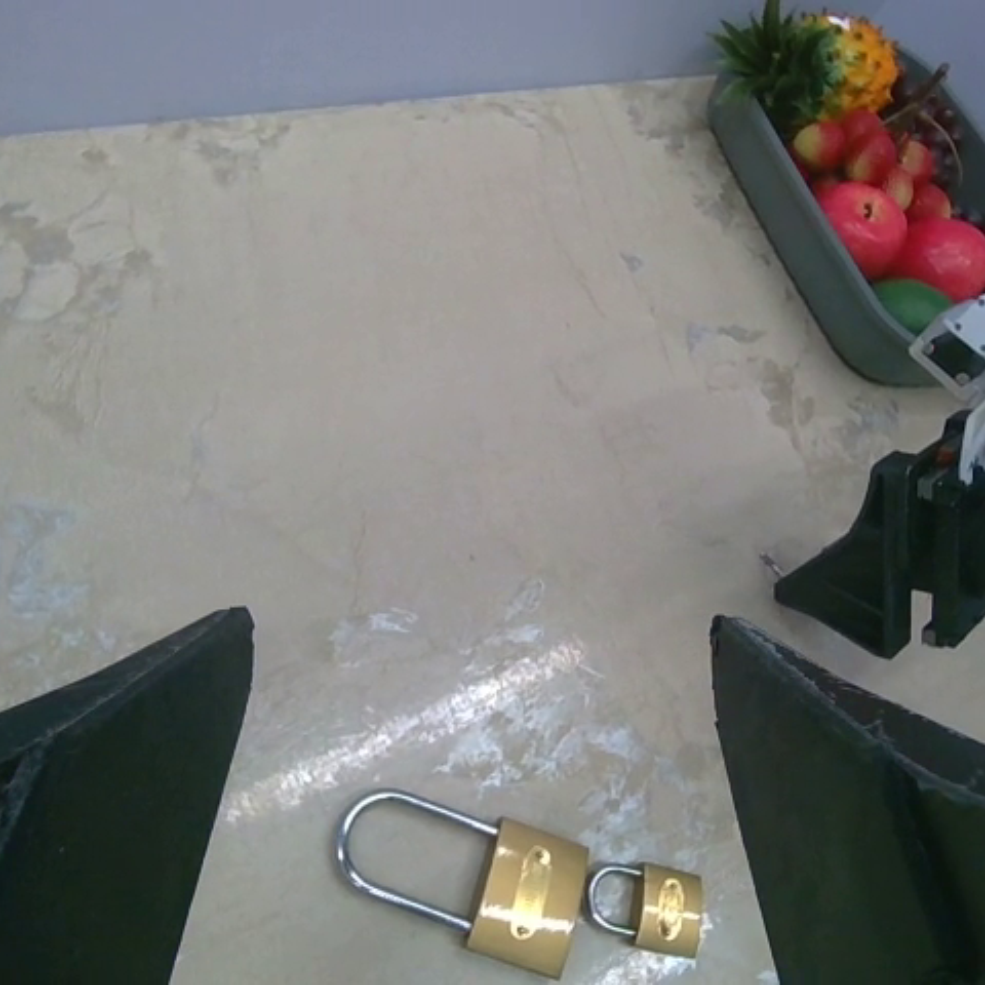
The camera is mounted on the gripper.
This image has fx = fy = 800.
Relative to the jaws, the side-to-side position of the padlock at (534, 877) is 0.014 m right.
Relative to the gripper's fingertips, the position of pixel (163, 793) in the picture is lower.
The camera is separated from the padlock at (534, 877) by 0.357 m.
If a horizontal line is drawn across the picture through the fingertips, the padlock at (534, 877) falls below it.
